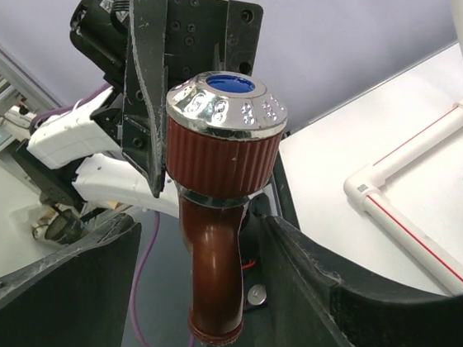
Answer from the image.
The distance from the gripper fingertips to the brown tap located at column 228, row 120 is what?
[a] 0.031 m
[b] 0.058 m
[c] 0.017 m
b
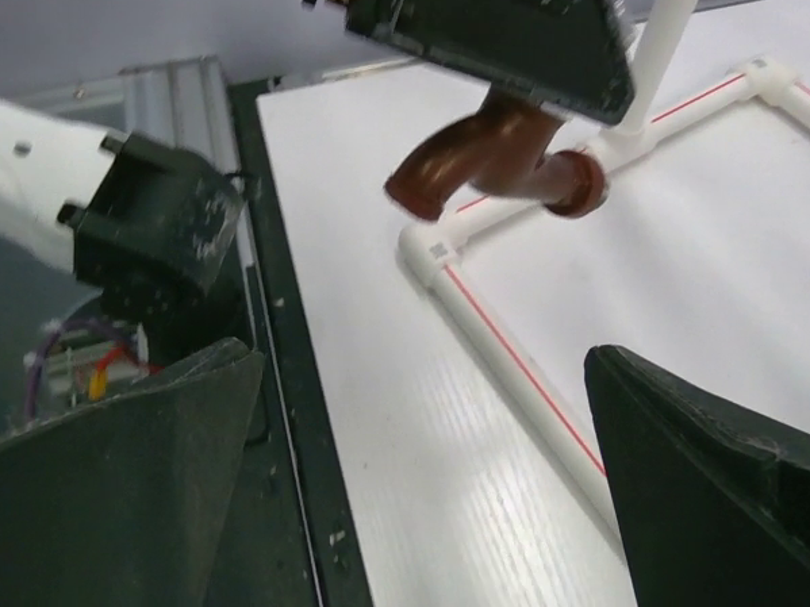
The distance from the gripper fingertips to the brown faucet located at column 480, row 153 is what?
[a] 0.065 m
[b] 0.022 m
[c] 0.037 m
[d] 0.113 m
a
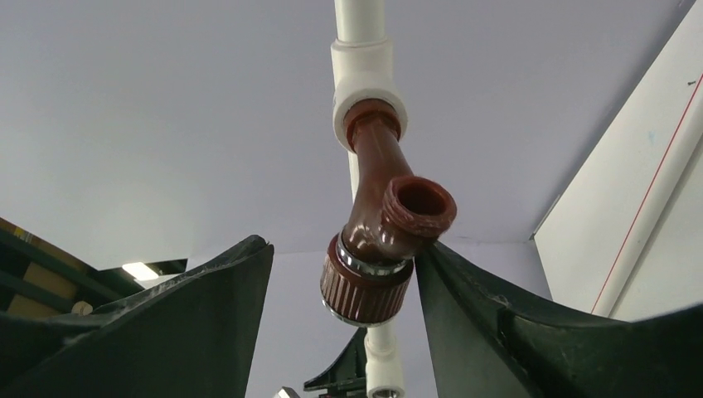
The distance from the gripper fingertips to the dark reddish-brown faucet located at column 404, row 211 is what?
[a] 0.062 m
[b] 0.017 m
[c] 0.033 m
a
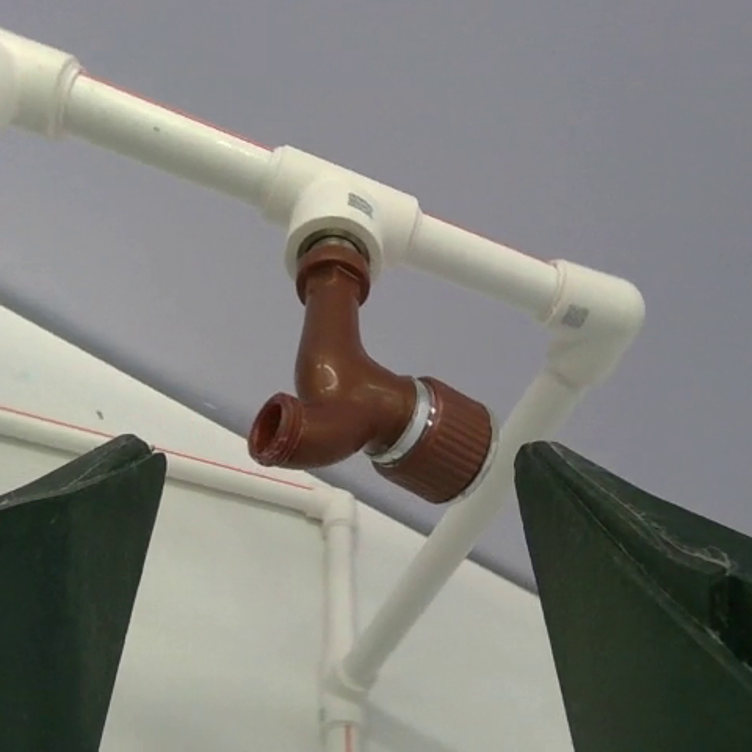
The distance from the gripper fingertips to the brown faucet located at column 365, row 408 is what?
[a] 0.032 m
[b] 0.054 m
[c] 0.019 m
b
